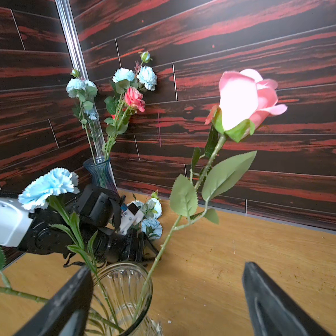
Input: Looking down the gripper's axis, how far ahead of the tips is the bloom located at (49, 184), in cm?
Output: 13.7 cm
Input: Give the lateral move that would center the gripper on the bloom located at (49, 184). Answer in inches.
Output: Left 5.7 in
